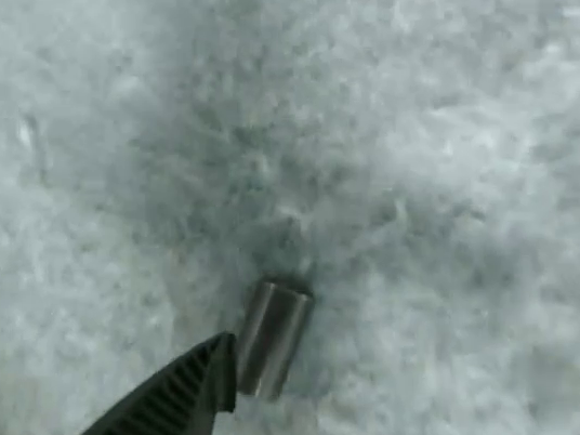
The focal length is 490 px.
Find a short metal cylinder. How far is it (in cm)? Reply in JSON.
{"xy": [275, 339], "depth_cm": 14.2}
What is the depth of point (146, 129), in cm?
15.9
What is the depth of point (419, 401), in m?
0.14
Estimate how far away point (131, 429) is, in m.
0.09
